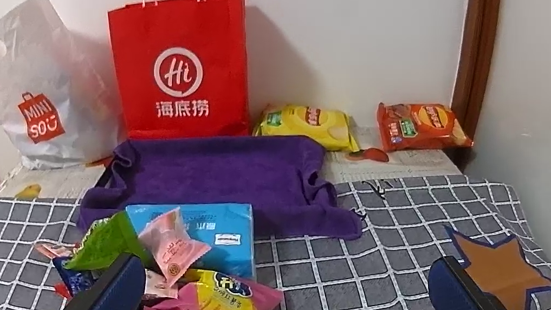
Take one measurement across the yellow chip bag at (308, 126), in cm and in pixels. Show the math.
Actual span ≈ 16.8 cm
Endpoints: (261, 121), (351, 132)
Span in pixels = √((351 − 261)² + (132 − 121)²) = 91 px
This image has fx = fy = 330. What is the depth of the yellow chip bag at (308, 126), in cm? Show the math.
Depth = focal length × actual span ÷ span in pixels = 330 × 16.8 ÷ 91 = 60.9 cm
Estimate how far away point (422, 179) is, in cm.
51.7
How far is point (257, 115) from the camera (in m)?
0.69
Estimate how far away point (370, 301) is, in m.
0.33
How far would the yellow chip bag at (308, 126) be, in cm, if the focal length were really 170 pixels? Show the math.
Depth = focal length × actual span ÷ span in pixels = 170 × 16.8 ÷ 91 = 31.4 cm
